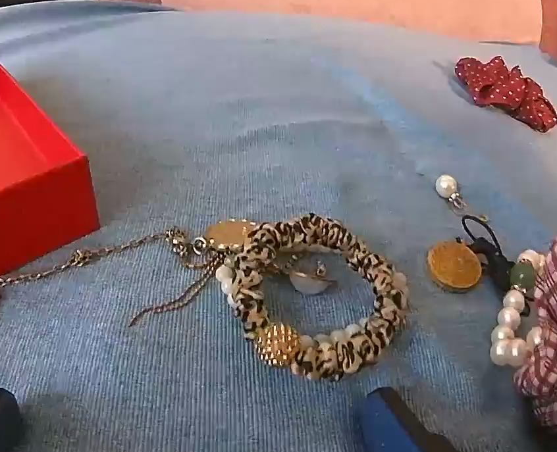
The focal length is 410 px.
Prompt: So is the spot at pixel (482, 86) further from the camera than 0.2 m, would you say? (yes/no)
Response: yes

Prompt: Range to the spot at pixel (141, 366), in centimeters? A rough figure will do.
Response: The spot at pixel (141, 366) is at a depth of 11 cm.

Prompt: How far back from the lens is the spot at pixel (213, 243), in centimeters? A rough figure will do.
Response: In this image, the depth of the spot at pixel (213, 243) is roughly 15 cm.

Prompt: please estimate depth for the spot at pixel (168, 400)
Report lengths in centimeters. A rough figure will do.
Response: In camera coordinates, the spot at pixel (168, 400) has a depth of 10 cm.

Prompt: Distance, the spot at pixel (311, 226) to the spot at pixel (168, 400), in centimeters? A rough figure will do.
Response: The vector from the spot at pixel (311, 226) to the spot at pixel (168, 400) has a length of 8 cm.

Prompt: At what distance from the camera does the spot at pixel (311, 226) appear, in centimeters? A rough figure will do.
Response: The z-distance from the camera to the spot at pixel (311, 226) is 14 cm.

